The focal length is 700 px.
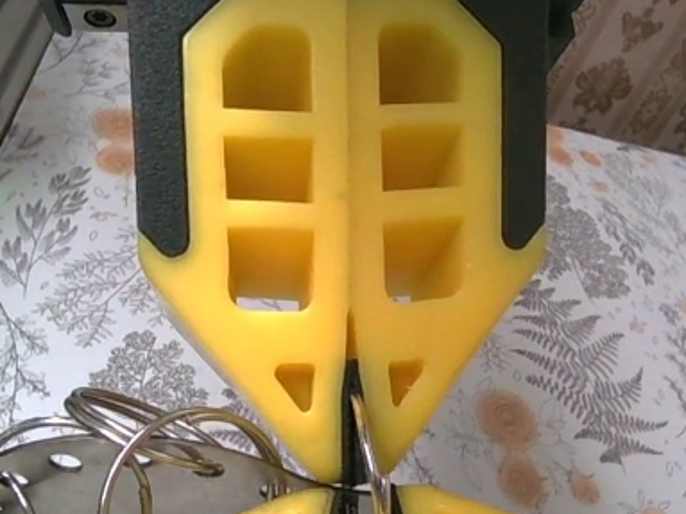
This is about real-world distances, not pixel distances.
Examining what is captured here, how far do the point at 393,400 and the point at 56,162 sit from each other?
1.383 ft

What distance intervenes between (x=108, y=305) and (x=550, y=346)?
11.15 inches

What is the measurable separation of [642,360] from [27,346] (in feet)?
1.288

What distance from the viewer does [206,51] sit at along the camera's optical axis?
0.275 ft

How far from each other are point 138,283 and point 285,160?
0.336 meters

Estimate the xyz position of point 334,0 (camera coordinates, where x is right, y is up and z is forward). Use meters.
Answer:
(-0.001, 0.031, 0.085)

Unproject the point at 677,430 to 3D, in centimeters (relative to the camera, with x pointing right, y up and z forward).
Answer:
(21.7, -11.3, 44.7)

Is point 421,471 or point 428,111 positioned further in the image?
point 421,471

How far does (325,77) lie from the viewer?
0.085 metres

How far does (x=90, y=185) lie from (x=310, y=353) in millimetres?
400

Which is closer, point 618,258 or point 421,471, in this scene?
point 421,471

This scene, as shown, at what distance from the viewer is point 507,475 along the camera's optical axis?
0.385 metres

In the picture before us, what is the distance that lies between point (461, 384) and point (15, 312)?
0.832ft

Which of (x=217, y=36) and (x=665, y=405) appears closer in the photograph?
(x=217, y=36)

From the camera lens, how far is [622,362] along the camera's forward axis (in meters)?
0.477

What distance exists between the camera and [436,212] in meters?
0.088

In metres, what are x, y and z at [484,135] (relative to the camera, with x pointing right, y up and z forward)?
(0.018, 0.015, 0.089)

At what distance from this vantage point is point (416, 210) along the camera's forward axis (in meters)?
0.088

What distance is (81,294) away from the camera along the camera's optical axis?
389 mm

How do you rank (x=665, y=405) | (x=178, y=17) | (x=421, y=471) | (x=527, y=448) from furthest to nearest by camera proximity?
(x=665, y=405)
(x=527, y=448)
(x=421, y=471)
(x=178, y=17)

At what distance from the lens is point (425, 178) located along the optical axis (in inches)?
3.77

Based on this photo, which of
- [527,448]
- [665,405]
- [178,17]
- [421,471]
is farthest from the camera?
[665,405]

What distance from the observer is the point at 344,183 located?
0.086 m
